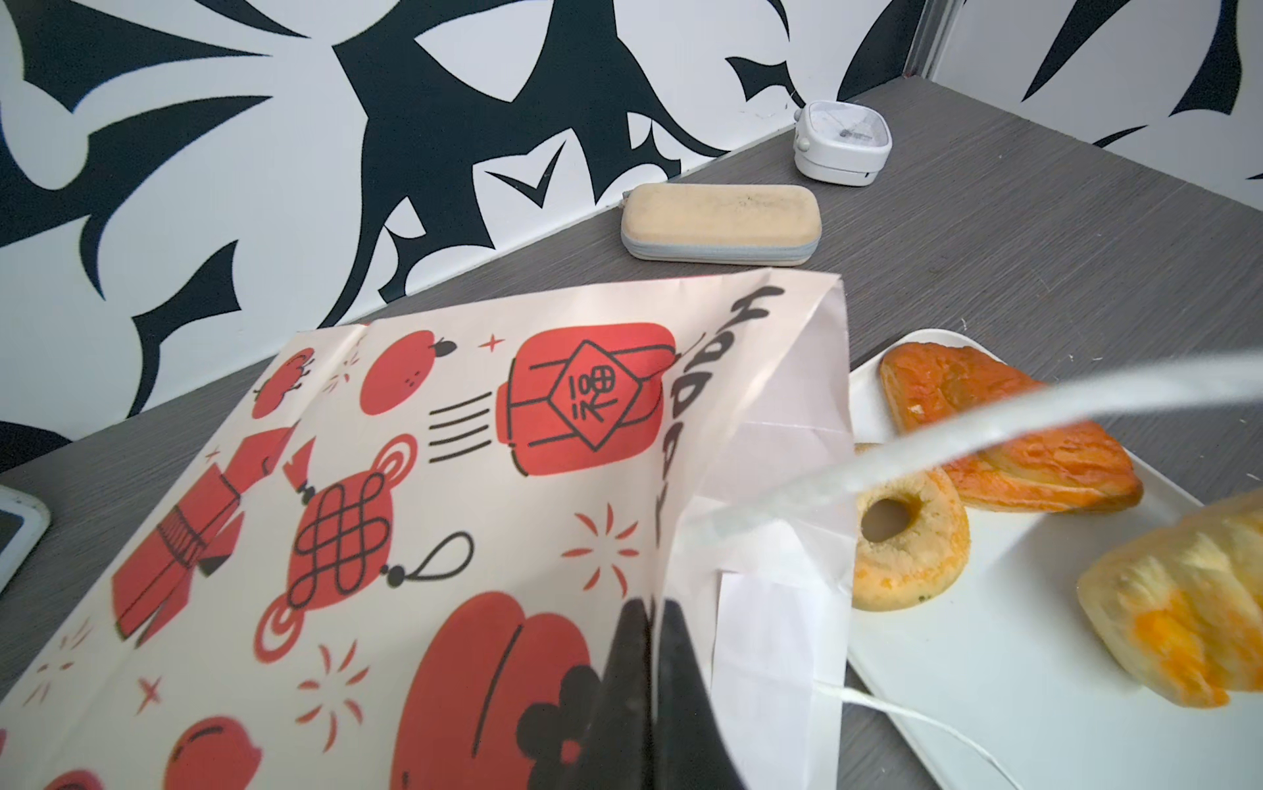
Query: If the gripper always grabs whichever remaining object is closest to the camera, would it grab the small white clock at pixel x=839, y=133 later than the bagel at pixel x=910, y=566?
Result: yes
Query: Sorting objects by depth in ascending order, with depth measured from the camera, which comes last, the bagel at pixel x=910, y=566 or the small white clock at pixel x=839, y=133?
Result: the small white clock
